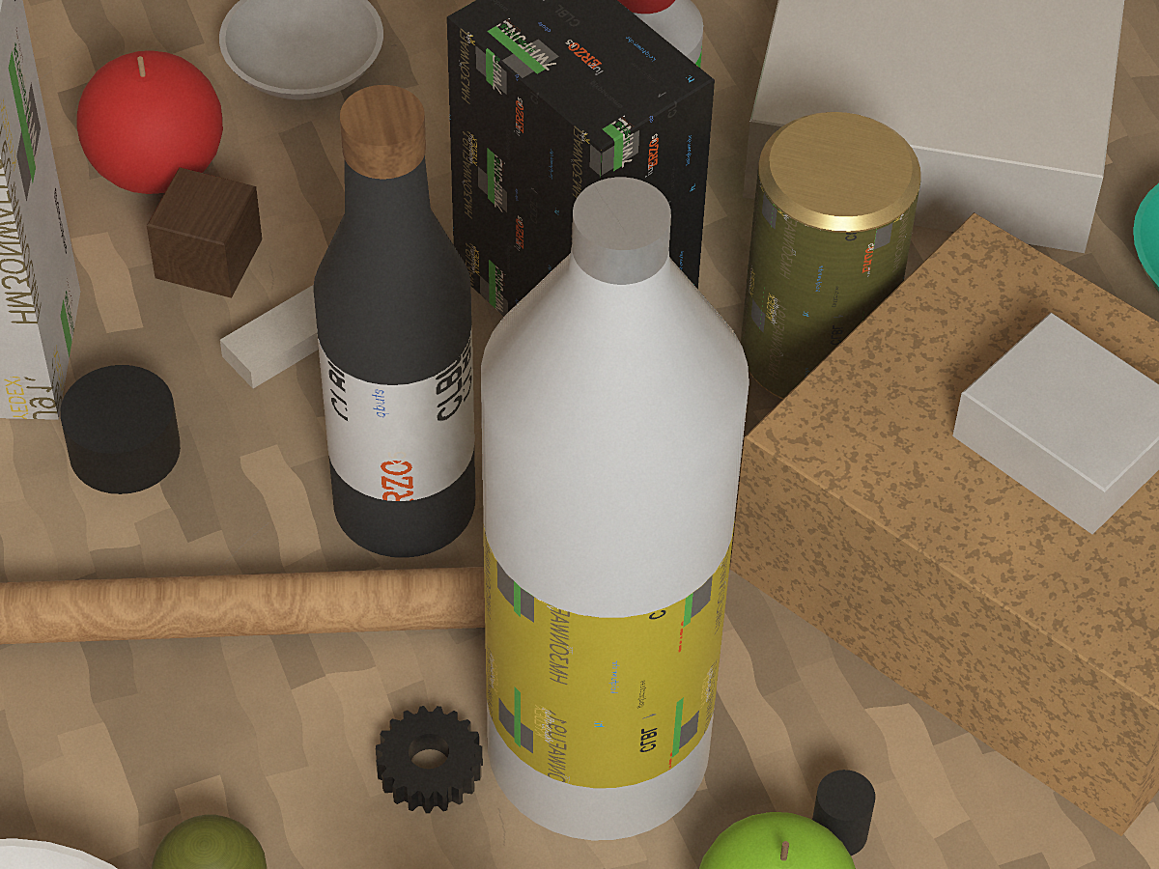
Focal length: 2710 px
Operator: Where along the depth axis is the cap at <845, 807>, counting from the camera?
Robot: about 40.3 inches
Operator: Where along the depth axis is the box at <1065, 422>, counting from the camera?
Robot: about 40.2 inches
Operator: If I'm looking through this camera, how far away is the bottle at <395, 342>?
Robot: about 39.9 inches
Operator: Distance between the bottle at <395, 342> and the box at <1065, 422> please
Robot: about 10.0 inches
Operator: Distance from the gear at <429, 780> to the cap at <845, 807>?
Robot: about 6.3 inches
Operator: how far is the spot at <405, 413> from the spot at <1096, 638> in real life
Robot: about 10.8 inches
